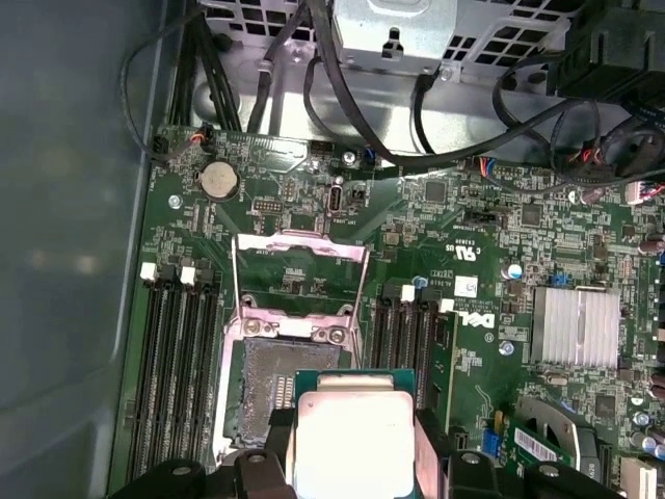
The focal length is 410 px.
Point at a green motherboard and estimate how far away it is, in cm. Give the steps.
Location: (442, 234)
Endpoints: (132, 311), (652, 316)
Apparent size = √((652 - 132)² + (316 - 311)²) = 520 px
True size ≈ 29.8 cm
Distance = focal length · true size / apparent size = 410 · 29.8 / 520 = 23.5 cm
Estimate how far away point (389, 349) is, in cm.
22.7
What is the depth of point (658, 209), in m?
0.245
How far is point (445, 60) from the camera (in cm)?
25.1
